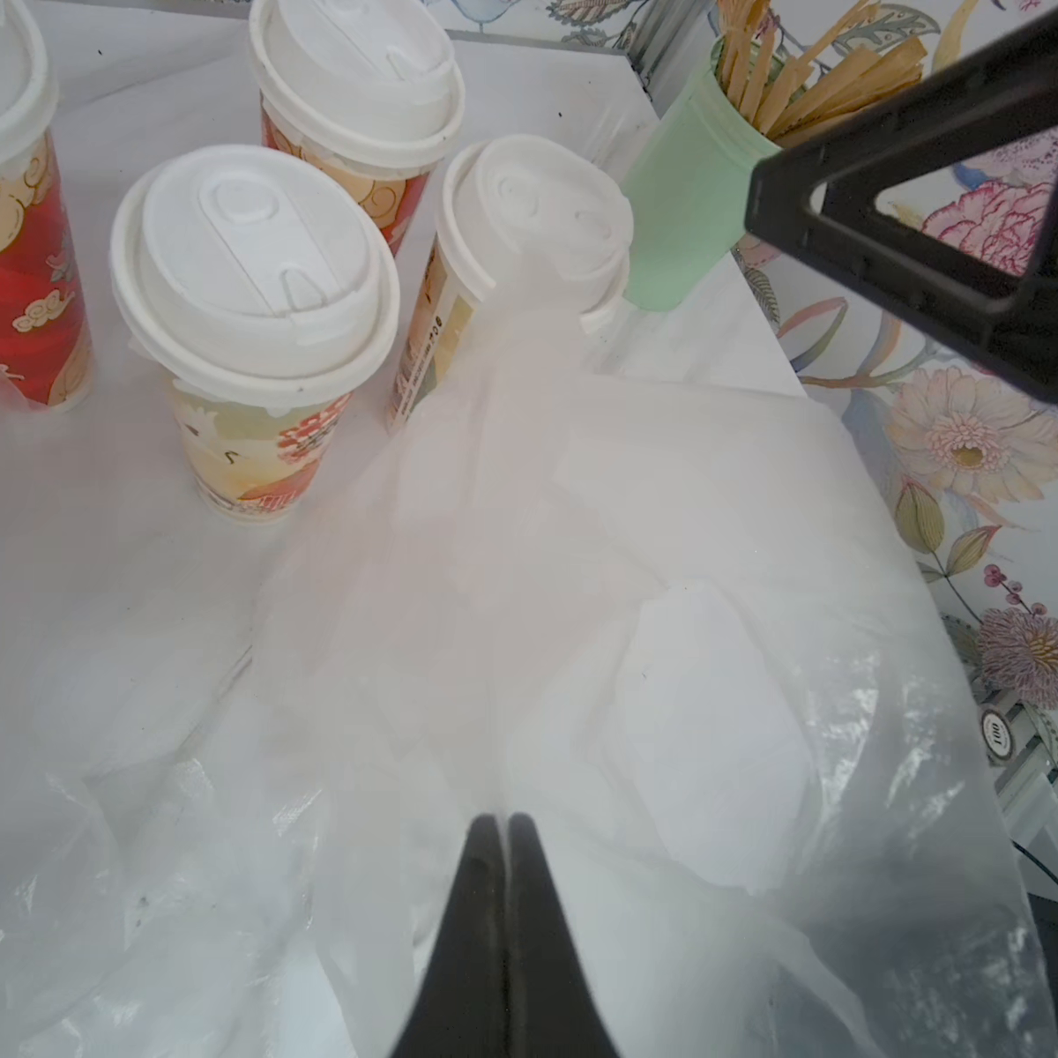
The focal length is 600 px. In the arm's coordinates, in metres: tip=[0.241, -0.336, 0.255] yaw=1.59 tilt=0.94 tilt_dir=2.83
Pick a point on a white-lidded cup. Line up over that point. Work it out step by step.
White-lidded cup: pixel (257, 292)
Spot straight below the gripper: (311, 807)
Error right in the picture ≈ -0.055 m
Error up in the picture ≈ 0.139 m
Picture right, in the arm's axes = (cos(yaw), sin(yaw)) = (cos(1.59), sin(1.59)) = (-0.019, 1.000)
Picture up, in the arm's axes = (-sin(yaw), cos(yaw)) = (-1.000, -0.019)
Move = error right × picture right + error up × picture up = -0.055 × (-0.019, 1.000) + 0.139 × (-1.000, -0.019) = (-0.138, -0.058) m
Target = tip + move = (0.241, -0.336) + (-0.138, -0.058) = (0.103, -0.394) m
Distance to move = √((-0.138)² + (-0.058)²) = 0.150 m
Lined up before moving (within 0.02 m)? 0.150 ≥ 0.02, so no
